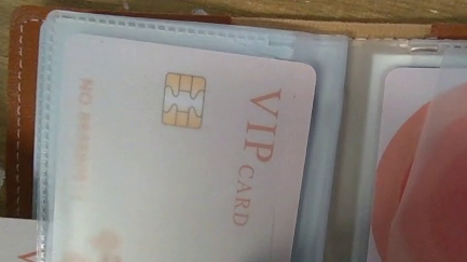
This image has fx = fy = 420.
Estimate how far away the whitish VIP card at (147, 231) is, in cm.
9.4
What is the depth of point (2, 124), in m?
0.117
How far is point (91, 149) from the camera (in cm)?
9.3
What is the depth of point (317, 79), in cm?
8.9
